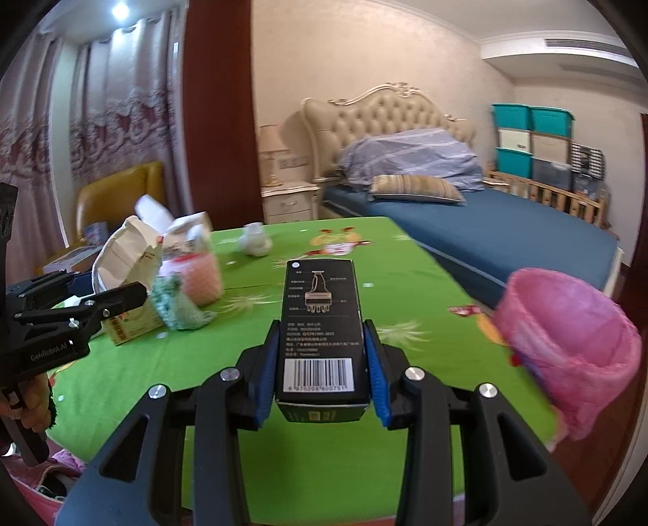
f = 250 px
Input: Let me know the depth of point (316,236).
Output: 52.4 cm.
Input: Let me know the depth of point (269,346).
Output: 9.7 cm.
Input: Please tell me the depth of point (497,179) as seen from the camera.
Output: 266.9 cm.
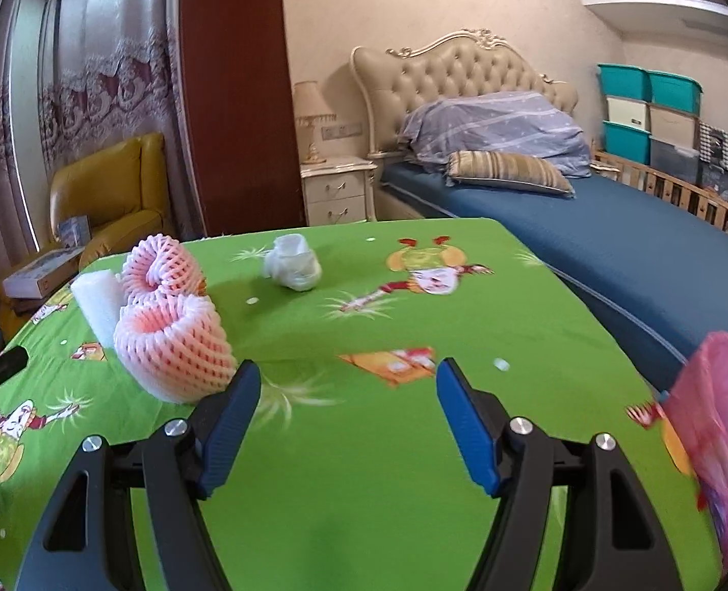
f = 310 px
Input: Let me know the depth of point (366,209).
Output: 171.4 cm.
Input: Let me know the depth of point (275,144).
Output: 68.9 cm.
Input: Please tell me the depth of point (334,324) as seen from the camera.
Output: 27.7 cm.
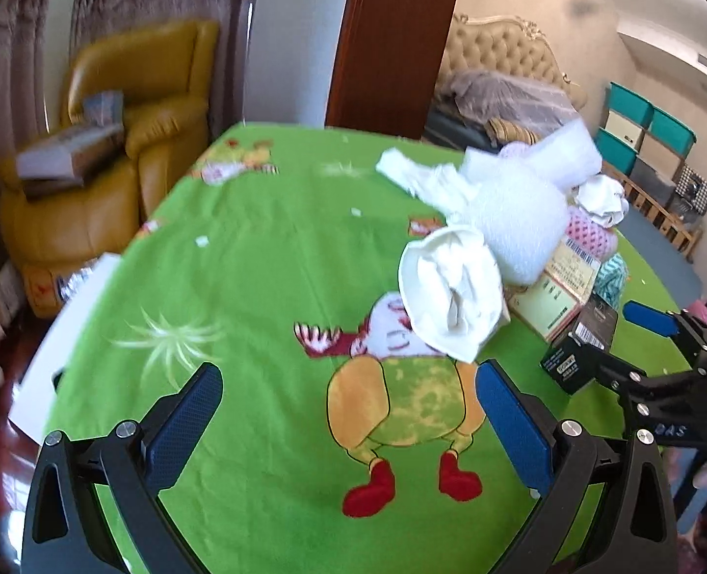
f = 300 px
Input: Let me know the depth of point (600,372).
Output: 14.5 cm.
Input: Let me know the depth of point (552,65).
Output: 164.6 cm.
Input: Please tell me the depth of point (476,513) as seen from the camera.
Output: 11.5 cm.
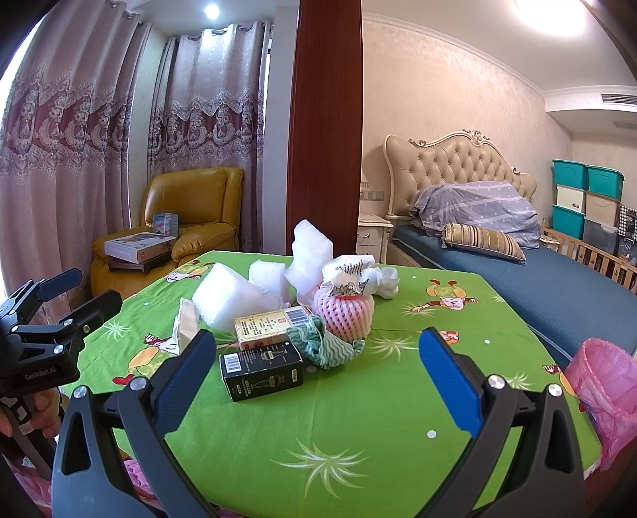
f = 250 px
Input: Let me know the depth of point (377,85).
Output: 178.5 cm.
Input: Let me know the depth of point (162,195).
Output: 154.8 cm.
Input: Please tell me the depth of point (407,151) as seen from the camera.
Output: 186.6 cm.
